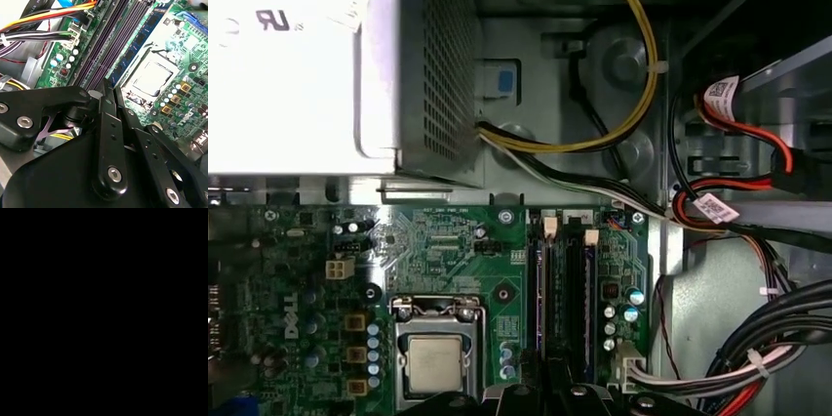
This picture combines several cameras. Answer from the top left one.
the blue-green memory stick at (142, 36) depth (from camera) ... 16.0 cm.
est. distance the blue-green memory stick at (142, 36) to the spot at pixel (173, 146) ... 10.2 cm.
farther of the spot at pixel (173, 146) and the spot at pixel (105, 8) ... The spot at pixel (105, 8).
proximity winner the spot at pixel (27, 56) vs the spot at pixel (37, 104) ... The spot at pixel (37, 104).
